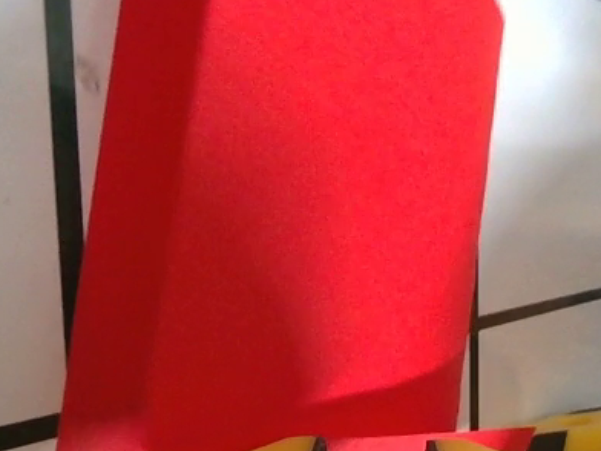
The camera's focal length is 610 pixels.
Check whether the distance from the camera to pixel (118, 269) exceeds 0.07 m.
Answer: yes
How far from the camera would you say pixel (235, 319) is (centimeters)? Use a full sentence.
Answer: Pixel (235, 319) sits 10.9 cm from the camera.
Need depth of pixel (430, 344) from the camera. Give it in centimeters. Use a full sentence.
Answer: The range from the camera to pixel (430, 344) is 14.3 cm.
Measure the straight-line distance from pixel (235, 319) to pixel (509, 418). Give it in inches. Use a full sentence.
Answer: In the real scene, pixel (235, 319) and pixel (509, 418) are separated by 4.0 in, point to point.
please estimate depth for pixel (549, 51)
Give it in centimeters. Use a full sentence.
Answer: In this image, the depth of pixel (549, 51) is roughly 17.5 cm.
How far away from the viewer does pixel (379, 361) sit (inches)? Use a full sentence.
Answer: The camera is separated from pixel (379, 361) by 5.2 in.
